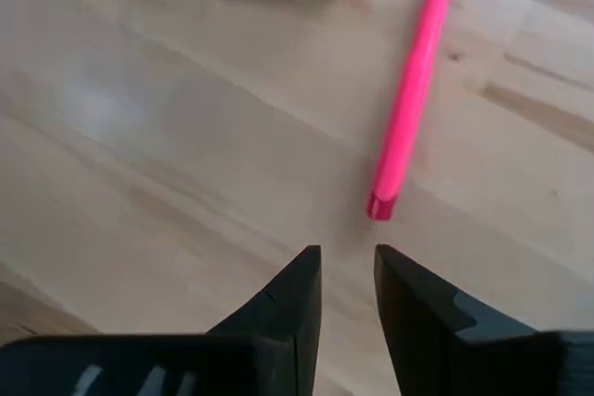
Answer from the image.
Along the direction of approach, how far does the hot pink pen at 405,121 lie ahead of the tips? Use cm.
5.2 cm
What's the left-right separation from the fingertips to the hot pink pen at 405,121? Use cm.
2.5 cm to the right
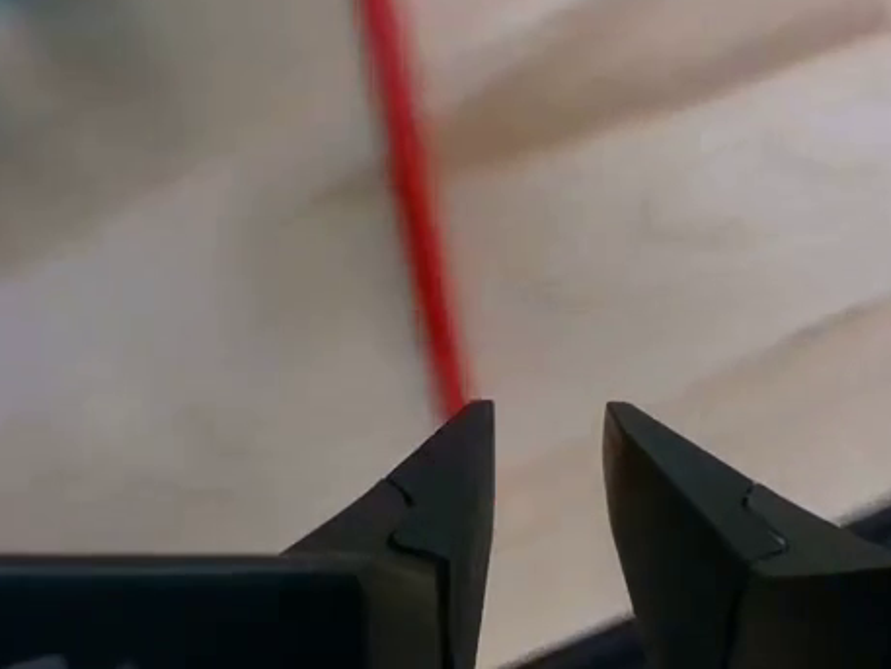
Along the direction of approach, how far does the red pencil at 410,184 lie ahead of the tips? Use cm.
3.1 cm
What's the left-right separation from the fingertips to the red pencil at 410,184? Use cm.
2.8 cm to the left
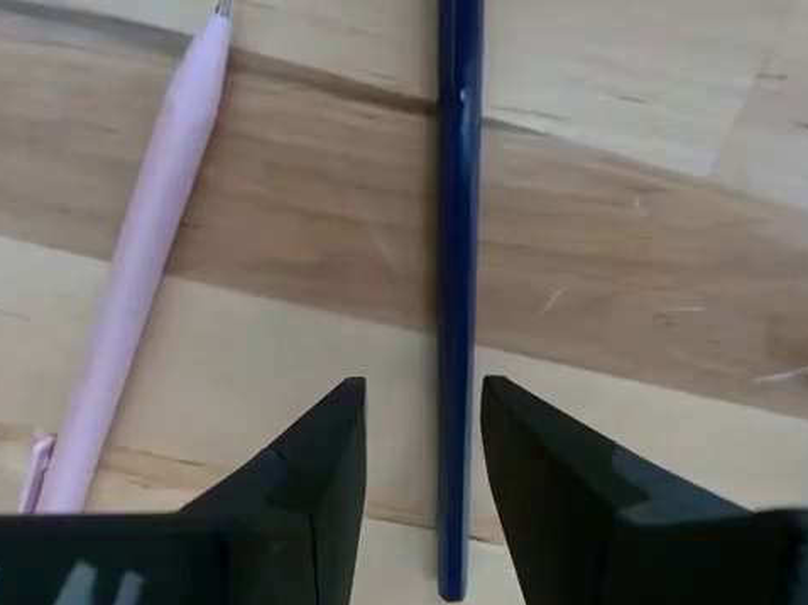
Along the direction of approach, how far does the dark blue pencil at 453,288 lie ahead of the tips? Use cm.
0.8 cm
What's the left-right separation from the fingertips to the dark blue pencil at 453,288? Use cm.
0.4 cm to the right
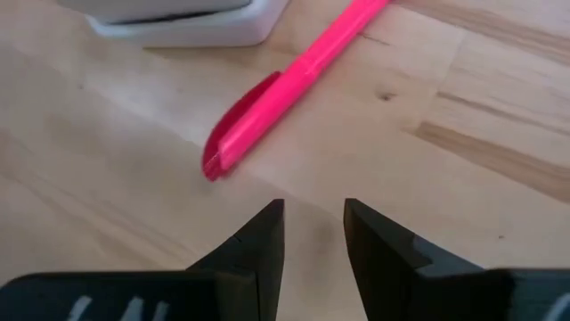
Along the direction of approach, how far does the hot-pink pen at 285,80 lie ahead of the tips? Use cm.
2.4 cm
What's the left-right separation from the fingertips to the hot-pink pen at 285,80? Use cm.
1.3 cm to the left
